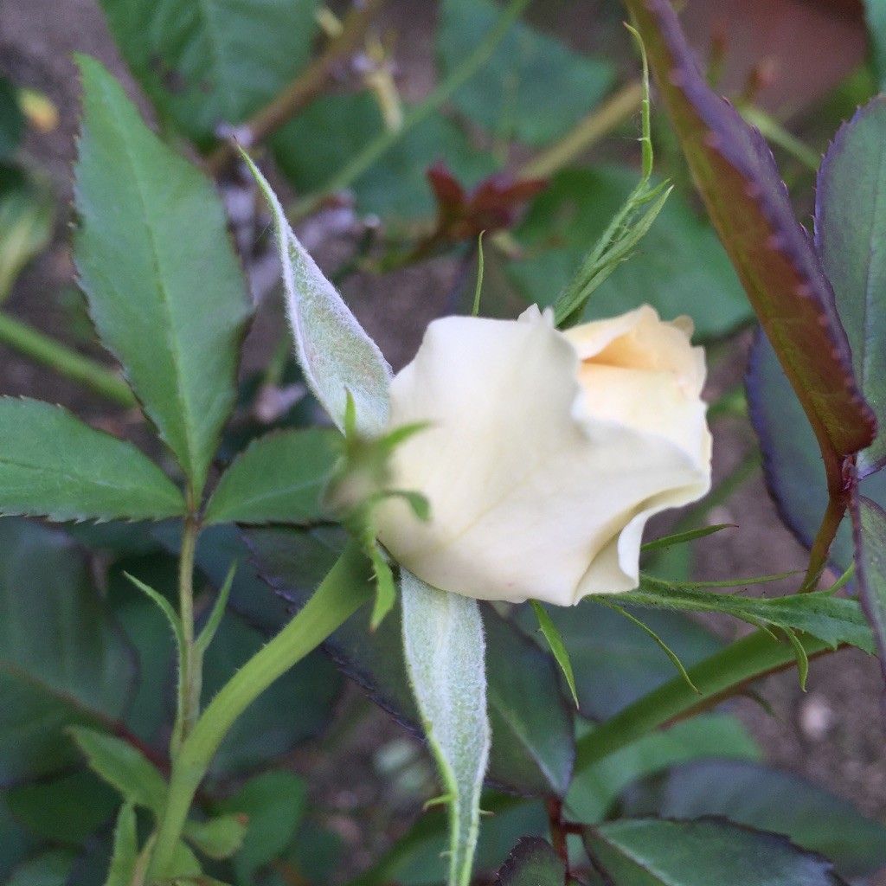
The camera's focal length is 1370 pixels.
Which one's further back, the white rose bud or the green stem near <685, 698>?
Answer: green stem
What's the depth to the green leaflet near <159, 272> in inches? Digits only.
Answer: 6.3
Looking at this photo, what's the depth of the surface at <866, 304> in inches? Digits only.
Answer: 5.7
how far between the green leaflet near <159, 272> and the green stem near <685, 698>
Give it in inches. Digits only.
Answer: 3.1
